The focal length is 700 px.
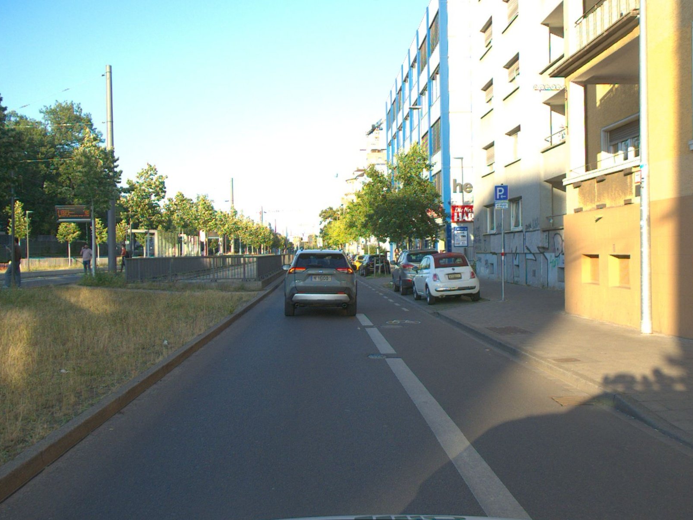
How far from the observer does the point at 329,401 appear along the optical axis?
7.42 metres

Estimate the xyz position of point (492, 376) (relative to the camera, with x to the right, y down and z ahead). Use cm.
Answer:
(185, 140, 878)

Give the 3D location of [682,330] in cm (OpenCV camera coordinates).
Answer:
(537, 108, 1097)

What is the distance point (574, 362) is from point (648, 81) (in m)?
5.23

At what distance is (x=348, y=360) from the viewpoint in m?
10.2

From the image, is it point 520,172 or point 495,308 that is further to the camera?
point 520,172

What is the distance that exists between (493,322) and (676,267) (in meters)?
4.20

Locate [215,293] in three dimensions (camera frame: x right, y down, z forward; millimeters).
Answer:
(-4633, 1126, 24933)

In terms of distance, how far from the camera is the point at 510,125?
96.4ft

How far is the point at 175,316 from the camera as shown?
17087 millimetres

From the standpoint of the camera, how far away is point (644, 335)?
1123 centimetres

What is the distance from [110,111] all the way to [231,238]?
46600 millimetres

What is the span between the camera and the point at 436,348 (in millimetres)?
11497

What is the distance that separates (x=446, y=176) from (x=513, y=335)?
32.5 meters

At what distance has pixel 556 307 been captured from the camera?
16819 millimetres

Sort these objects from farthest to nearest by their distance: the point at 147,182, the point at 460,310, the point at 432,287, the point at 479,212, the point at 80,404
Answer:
1. the point at 147,182
2. the point at 479,212
3. the point at 432,287
4. the point at 460,310
5. the point at 80,404

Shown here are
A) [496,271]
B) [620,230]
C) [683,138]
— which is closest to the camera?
[683,138]

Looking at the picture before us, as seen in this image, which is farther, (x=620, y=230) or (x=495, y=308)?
(x=495, y=308)

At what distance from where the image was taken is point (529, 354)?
10.2 m

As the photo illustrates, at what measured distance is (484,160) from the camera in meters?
34.5

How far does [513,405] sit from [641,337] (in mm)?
4885

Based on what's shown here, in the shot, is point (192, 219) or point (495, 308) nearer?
point (495, 308)

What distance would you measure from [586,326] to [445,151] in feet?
105
